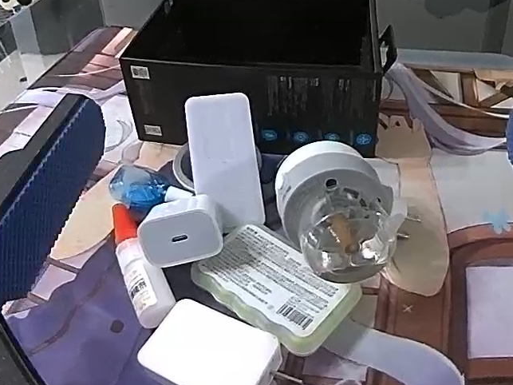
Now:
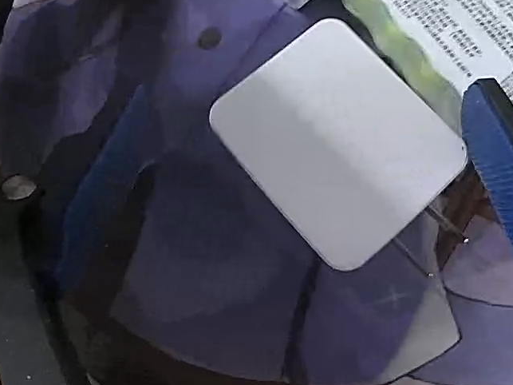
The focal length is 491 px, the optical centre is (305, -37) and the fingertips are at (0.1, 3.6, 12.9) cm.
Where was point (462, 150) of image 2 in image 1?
[274, 339]
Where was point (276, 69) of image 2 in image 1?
[164, 328]
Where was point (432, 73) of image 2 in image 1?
[246, 306]
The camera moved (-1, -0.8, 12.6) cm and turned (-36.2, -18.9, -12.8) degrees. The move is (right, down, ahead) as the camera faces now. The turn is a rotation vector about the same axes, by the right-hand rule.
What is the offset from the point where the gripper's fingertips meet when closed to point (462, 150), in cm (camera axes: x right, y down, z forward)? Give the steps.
In image 1: (274, 339)
Lens distortion: too large to triangulate
Estimated depth ≈ 11.0 cm
Right of the camera ≈ 3.8 cm
Down from the camera ≈ 4.6 cm
From the fingertips = (right, down, depth) - fingertips = (3.8, 4.6, 11.0) - (0.1, 3.6, 12.9) = (3.7, 1.0, -1.9) cm
Between the fingers? maybe
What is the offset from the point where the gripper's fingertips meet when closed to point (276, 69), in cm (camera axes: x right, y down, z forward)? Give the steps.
In image 1: (164, 328)
Lens distortion: too large to triangulate
Estimated depth ≈ 12.7 cm
Right of the camera = (x - centre x) · depth / focal length = (276 - 305) · 12.7 / 491 = -0.8 cm
Down from the camera = (y - centre y) · depth / focal length = (69 - (-37)) · 12.7 / 491 = 2.7 cm
From the fingertips = (right, down, depth) - fingertips = (-0.8, 2.7, 12.7) - (0.1, 3.6, 12.9) = (-0.9, -0.9, -0.2) cm
Between the fingers? yes
